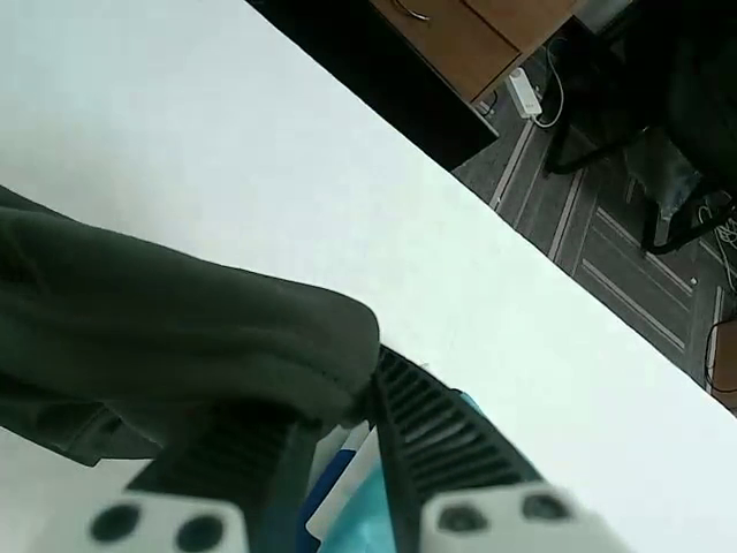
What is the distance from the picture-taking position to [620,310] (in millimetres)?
1507

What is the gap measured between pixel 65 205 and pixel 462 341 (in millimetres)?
267

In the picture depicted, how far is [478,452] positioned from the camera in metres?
0.091

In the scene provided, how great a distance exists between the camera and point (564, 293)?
0.448 metres

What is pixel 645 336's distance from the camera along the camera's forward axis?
1520 mm

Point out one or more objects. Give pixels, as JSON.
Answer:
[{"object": "shirt", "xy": [174, 334]}]

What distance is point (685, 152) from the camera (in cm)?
131.4

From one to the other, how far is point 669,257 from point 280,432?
1.876m

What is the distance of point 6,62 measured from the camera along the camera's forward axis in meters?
0.302

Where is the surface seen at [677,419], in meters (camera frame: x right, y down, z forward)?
(0.260, 0.125, 0.456)

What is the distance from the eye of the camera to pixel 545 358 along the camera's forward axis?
0.411 metres

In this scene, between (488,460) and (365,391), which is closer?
(488,460)

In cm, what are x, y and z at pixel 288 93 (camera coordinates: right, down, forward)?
(-6.9, -13.7, 38.9)

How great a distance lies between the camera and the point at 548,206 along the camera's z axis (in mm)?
1512

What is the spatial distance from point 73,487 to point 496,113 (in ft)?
4.948

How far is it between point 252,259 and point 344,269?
6.3 centimetres

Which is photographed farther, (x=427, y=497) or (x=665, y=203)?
(x=665, y=203)

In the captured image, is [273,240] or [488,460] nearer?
[488,460]
